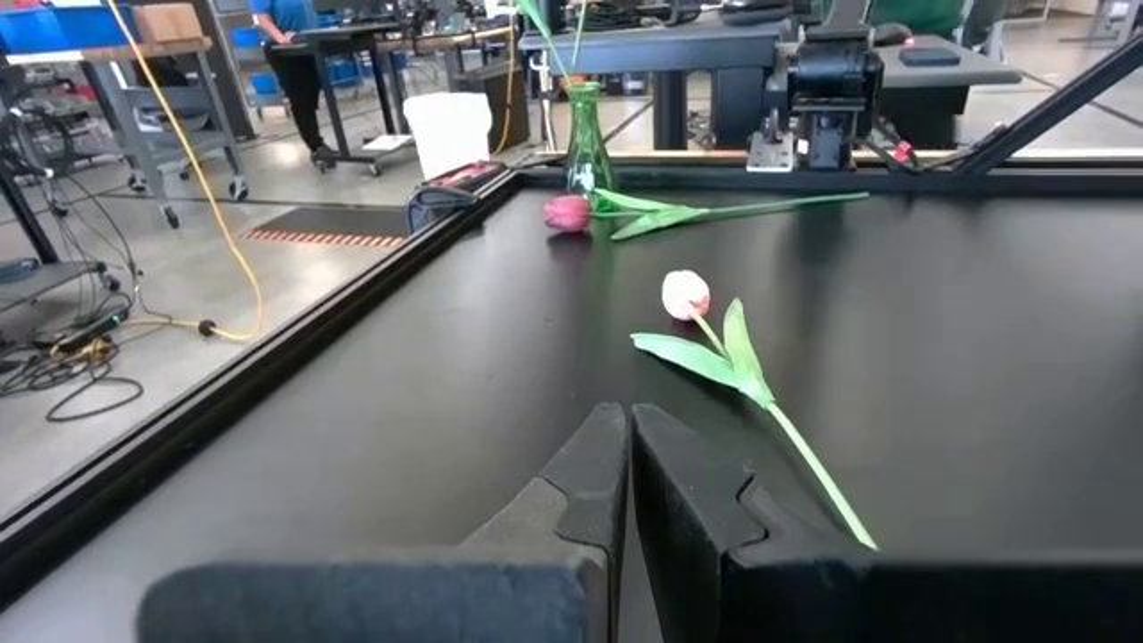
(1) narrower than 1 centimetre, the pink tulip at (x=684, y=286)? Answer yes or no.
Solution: No.
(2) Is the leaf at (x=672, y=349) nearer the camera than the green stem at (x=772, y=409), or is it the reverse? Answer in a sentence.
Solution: When the leaf at (x=672, y=349) and the green stem at (x=772, y=409) are compared by distance to the camera, the closer is the green stem.
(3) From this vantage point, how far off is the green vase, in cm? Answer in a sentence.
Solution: The green vase is at a depth of 60.8 centimetres.
